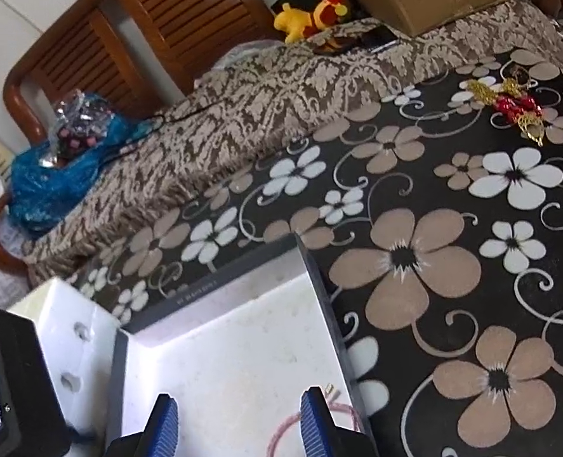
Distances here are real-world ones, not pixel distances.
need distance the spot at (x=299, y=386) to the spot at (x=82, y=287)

0.387 metres

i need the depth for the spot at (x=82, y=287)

0.486 metres

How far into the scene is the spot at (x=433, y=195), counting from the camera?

0.284 metres

